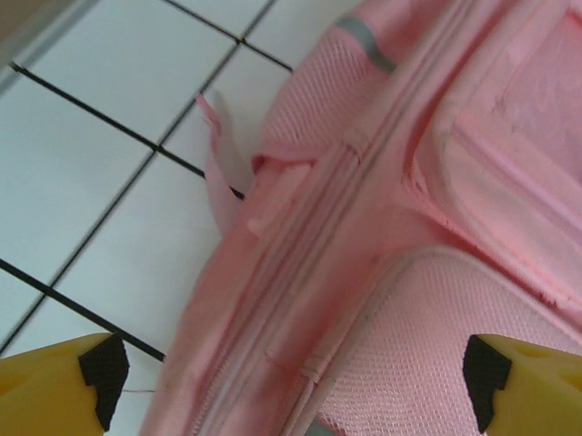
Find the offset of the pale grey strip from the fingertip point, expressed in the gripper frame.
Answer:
2.9cm right; 8.2cm up; 14.8cm forward.
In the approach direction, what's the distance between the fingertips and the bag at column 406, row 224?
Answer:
6.8cm.
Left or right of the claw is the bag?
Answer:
Right.
